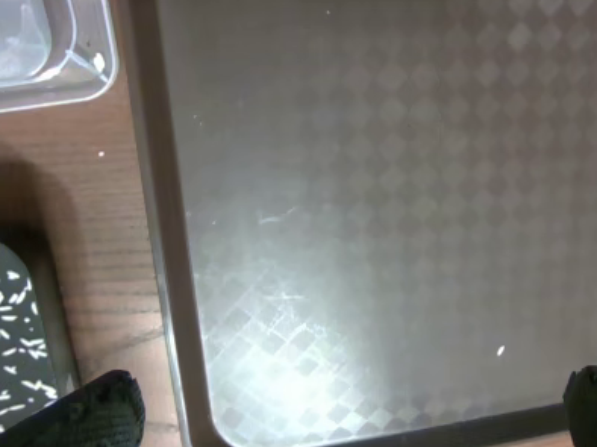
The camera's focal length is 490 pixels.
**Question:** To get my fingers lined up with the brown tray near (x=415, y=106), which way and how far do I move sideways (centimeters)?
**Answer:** 3 centimeters right

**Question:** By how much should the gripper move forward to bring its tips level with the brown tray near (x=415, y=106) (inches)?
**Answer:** Approx. 7 inches

